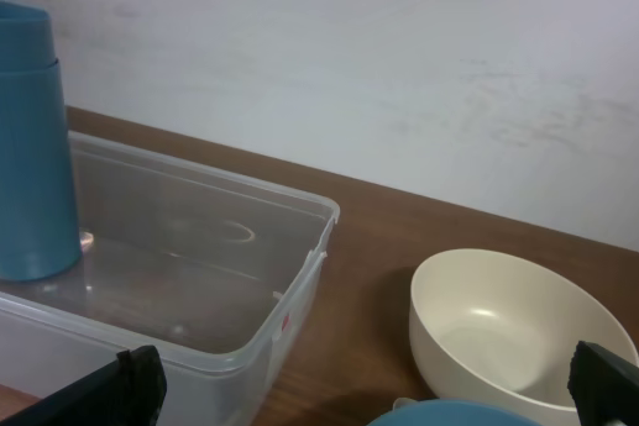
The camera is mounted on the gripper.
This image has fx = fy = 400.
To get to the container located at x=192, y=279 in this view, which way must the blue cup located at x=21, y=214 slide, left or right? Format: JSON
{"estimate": "right"}
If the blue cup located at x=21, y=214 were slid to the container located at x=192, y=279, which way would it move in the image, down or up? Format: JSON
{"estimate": "down"}
